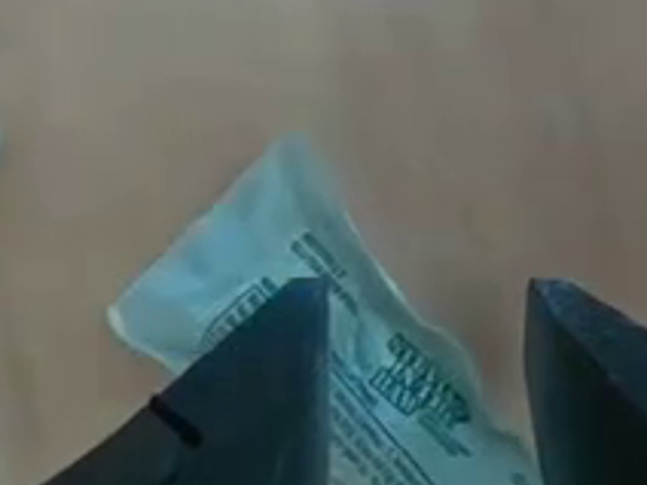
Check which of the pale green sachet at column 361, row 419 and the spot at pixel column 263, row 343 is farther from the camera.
pale green sachet at column 361, row 419
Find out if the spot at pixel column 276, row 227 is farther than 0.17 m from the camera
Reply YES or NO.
NO.
